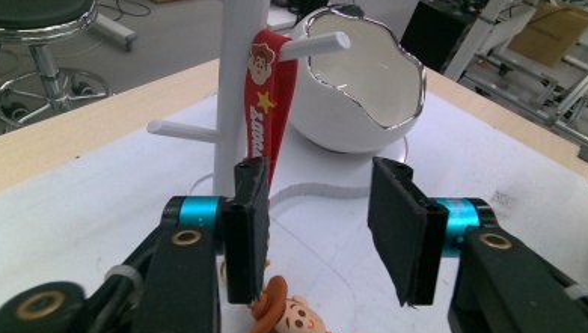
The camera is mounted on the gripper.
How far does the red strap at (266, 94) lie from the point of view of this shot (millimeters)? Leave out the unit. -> 149
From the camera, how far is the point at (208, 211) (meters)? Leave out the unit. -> 0.078
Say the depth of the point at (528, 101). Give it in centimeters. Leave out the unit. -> 192.2
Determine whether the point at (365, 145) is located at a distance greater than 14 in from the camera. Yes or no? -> No
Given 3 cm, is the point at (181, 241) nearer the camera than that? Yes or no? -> No
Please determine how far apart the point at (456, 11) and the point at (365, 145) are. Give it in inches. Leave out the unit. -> 79.3
